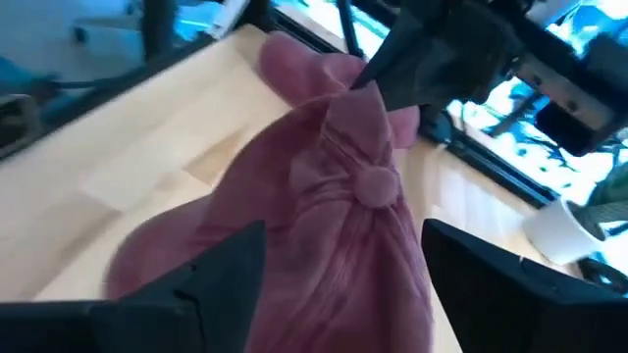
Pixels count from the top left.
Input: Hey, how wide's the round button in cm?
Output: About 1.8 cm.
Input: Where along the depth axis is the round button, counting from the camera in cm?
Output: About 12.6 cm.
